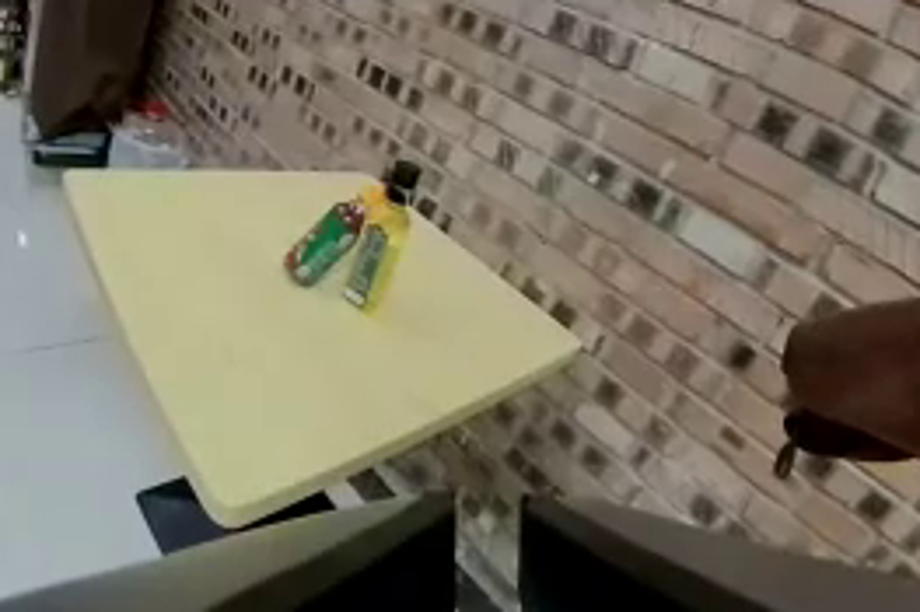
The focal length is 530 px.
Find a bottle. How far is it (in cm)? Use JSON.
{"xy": [316, 253], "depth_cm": 65.4}
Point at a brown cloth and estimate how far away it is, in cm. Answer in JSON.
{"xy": [883, 382], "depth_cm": 21.8}
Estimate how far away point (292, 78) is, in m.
1.33
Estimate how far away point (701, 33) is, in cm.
69.6
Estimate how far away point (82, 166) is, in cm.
191.8
